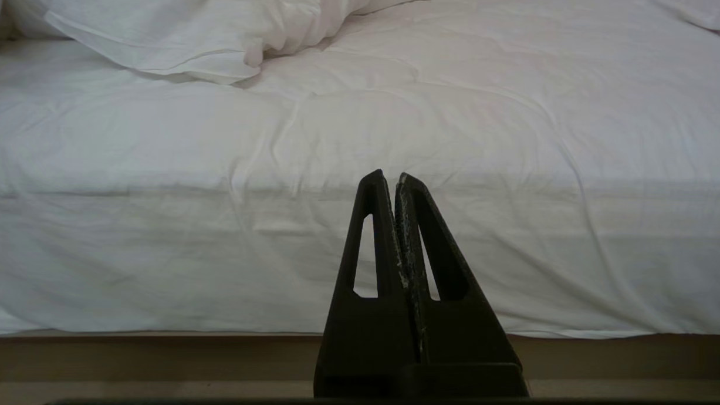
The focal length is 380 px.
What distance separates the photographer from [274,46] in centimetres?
53.3

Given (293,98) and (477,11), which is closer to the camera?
(293,98)

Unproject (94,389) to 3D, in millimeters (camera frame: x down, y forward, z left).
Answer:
(379, 775, 538)

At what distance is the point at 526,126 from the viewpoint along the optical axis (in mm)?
415

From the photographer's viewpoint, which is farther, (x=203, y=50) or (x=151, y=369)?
(x=151, y=369)

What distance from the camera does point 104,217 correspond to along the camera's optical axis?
16.68 inches

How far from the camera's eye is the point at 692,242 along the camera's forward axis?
15.70 inches

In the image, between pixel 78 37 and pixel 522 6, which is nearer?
pixel 78 37

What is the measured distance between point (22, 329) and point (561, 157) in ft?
2.311

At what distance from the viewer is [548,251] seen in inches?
16.24

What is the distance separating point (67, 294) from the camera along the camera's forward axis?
0.480 meters

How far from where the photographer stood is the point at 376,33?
686mm

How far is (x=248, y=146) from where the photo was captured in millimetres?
414

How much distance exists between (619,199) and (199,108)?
481mm

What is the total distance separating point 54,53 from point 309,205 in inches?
21.93

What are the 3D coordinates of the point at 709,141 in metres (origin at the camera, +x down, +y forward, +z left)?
(-0.067, 0.406, -0.382)

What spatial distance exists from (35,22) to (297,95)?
51.0 centimetres
